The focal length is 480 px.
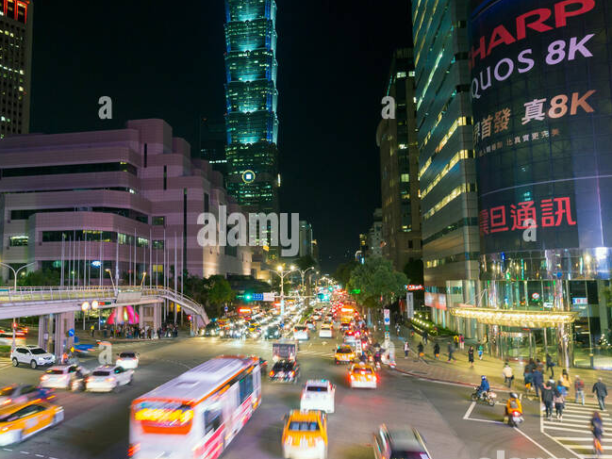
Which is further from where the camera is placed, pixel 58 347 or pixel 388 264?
pixel 388 264

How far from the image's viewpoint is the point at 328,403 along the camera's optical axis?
2360 cm

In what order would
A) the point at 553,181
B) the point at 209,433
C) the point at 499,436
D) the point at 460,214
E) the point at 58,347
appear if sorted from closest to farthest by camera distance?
the point at 209,433 → the point at 499,436 → the point at 58,347 → the point at 553,181 → the point at 460,214

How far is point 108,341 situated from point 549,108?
168ft

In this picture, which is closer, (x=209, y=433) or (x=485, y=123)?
(x=209, y=433)

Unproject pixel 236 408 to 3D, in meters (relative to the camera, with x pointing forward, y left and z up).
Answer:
(19.93, 3.16, -7.87)

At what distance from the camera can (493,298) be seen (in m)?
50.9

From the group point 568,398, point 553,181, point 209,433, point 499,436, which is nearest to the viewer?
point 209,433

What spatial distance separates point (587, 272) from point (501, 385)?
16.0 m

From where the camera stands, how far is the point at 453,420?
24.1 m

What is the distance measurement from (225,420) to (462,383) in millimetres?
21345

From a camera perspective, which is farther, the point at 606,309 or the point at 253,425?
the point at 606,309

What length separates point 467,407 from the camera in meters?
27.0

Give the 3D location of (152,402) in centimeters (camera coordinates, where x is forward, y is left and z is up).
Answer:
(1517, 528, -591)

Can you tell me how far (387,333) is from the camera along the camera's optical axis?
63.8m

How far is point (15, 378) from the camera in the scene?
30.8 meters

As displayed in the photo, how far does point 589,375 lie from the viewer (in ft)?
125

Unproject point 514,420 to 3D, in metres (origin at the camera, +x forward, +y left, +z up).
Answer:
(23.49, -9.70, -9.29)

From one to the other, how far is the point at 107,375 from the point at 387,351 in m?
22.9

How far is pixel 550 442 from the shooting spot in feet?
69.3

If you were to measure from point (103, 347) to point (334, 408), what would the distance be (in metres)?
24.6

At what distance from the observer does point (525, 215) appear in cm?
4795

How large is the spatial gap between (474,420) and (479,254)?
3548 cm
